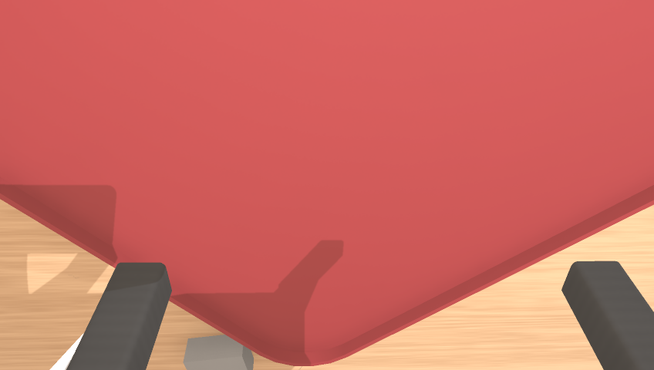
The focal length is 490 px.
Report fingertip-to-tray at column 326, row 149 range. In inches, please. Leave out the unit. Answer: 3.7
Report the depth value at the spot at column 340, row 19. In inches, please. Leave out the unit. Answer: 6.4
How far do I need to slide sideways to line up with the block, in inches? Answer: 2.6 left
